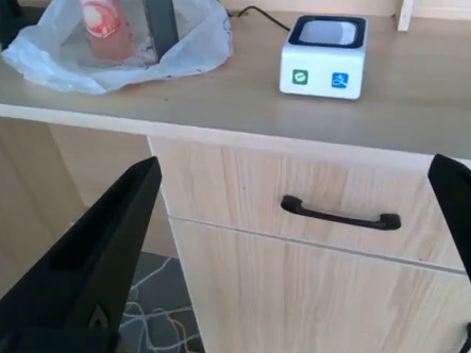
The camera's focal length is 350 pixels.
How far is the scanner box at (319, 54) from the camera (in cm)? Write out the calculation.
Actual size ≈ 9.2 cm
Edge pixels: (282, 51), (365, 59)
Size in the image = √((365 - 282)² + (59 - 51)²) = 83 px
Distance from the camera = focal length · actual size / size in the image = 350 · 9.2 / 83 = 38.8 cm
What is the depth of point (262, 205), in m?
0.425
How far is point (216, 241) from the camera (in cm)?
49.4
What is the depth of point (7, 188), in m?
1.085
